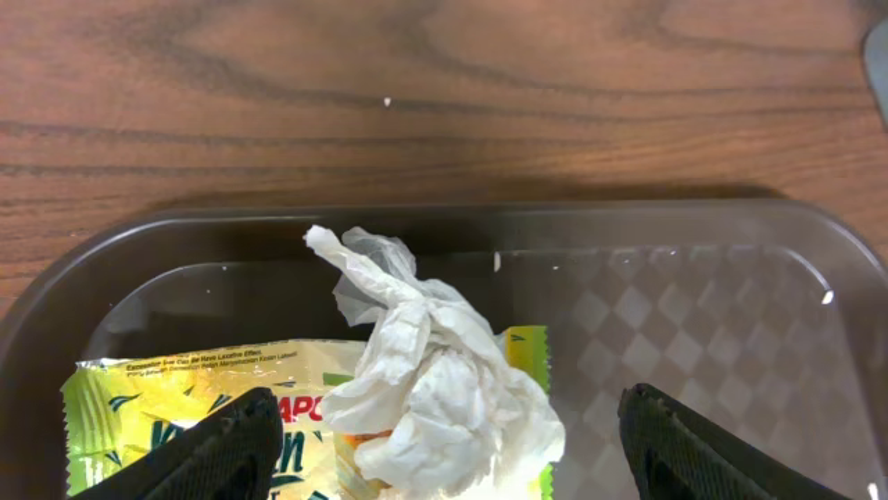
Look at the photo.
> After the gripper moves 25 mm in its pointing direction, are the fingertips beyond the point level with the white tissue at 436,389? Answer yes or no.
Yes
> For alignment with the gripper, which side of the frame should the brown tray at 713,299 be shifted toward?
Left
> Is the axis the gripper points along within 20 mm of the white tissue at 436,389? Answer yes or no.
Yes
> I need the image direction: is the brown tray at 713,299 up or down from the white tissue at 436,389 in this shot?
Up
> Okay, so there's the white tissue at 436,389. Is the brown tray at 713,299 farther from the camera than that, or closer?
Farther
